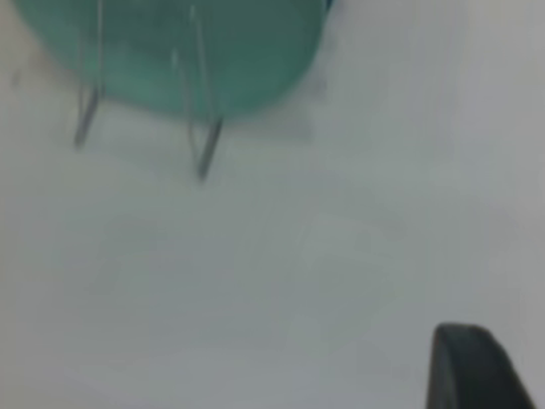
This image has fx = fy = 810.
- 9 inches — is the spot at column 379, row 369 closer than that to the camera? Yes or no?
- no
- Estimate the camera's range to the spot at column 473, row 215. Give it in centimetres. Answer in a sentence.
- The spot at column 473, row 215 appears at a camera distance of 51.2 centimetres.
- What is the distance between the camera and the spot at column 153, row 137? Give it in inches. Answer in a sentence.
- Along the camera's viewing axis, the spot at column 153, row 137 is 20.6 inches out.
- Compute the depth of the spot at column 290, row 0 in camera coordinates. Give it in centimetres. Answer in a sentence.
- The spot at column 290, row 0 lies at roughly 44.5 centimetres from the camera.
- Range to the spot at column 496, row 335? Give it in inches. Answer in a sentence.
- In this image, the depth of the spot at column 496, row 335 is roughly 18.6 inches.
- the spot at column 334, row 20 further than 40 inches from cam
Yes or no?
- no
